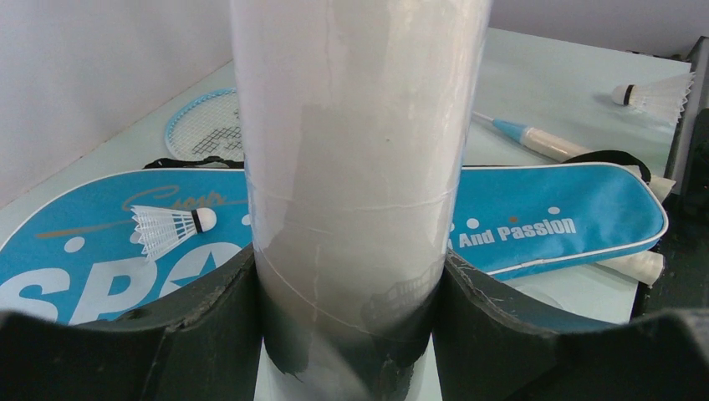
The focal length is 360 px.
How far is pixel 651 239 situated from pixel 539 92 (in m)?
0.291

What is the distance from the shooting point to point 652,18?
591 mm

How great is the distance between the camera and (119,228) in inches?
16.47

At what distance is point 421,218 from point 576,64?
0.627 metres

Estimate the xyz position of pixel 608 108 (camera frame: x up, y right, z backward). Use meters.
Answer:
(0.130, 0.348, -0.494)

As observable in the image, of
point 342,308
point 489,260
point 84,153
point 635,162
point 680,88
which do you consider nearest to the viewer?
point 342,308

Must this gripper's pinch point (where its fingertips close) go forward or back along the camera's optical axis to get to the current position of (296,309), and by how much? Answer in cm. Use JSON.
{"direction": "back", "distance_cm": 5.2}

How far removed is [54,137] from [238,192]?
324 millimetres

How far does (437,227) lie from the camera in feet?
0.306

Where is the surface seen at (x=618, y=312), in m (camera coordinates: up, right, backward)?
(-0.098, 0.232, -0.317)

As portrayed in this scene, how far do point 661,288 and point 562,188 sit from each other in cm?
12.2

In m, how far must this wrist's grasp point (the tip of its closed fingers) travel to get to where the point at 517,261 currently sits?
0.230

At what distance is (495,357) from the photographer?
0.076 meters

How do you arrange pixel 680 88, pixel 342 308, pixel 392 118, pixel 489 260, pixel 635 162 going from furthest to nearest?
pixel 680 88, pixel 635 162, pixel 489 260, pixel 342 308, pixel 392 118

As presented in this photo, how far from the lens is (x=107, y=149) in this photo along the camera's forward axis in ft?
1.806

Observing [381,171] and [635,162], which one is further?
[635,162]

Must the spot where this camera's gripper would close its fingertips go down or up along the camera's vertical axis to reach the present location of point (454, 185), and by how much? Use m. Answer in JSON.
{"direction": "up", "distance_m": 0.022}

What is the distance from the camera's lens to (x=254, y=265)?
112 mm

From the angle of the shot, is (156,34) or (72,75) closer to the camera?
(72,75)

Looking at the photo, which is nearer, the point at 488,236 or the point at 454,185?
the point at 454,185

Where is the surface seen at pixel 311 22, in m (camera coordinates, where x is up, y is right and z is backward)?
(0.032, -0.008, -0.065)

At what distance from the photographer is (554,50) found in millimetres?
602

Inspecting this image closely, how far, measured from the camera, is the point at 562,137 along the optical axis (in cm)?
46.5

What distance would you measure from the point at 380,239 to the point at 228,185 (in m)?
0.394

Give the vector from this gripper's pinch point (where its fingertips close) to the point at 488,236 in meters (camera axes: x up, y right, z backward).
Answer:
(-0.015, 0.129, -0.195)

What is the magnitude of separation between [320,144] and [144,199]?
17.64 inches

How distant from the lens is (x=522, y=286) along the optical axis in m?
0.338
